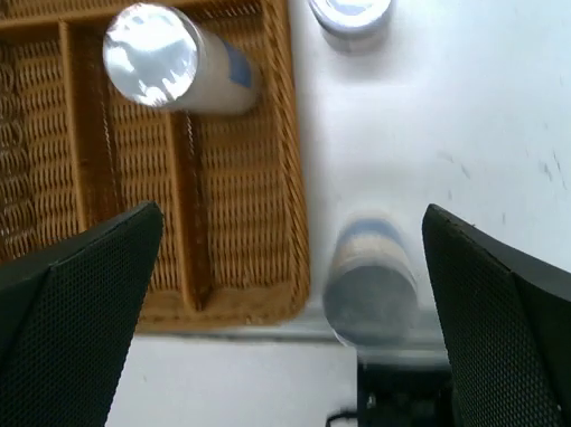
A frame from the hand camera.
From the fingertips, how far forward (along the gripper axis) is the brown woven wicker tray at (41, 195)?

For the fingertips to be even with the brown woven wicker tray at (41, 195), the arm must advance 0.17 metres.

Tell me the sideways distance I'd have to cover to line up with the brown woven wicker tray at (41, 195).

Compared with the fingertips, the brown woven wicker tray at (41, 195) sits off to the side by 0.26 metres left.

